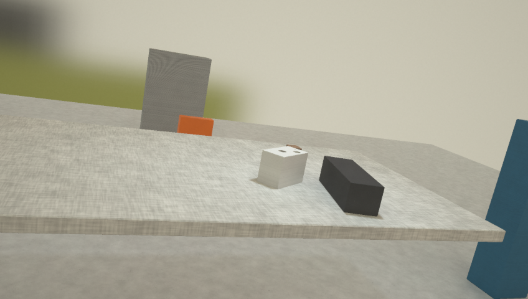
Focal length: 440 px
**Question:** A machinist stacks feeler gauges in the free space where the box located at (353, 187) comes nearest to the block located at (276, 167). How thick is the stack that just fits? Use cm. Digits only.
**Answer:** 5

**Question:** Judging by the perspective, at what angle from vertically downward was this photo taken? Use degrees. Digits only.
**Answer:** 77

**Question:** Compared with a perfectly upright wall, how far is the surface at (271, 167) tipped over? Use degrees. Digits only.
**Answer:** 0

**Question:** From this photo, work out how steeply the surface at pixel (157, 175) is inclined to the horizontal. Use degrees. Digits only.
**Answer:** 0

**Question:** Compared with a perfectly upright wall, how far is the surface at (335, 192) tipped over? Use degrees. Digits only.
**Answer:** 0

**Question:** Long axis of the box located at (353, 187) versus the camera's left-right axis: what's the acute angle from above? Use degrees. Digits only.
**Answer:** 83

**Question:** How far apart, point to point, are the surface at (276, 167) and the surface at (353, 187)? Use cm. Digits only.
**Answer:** 18

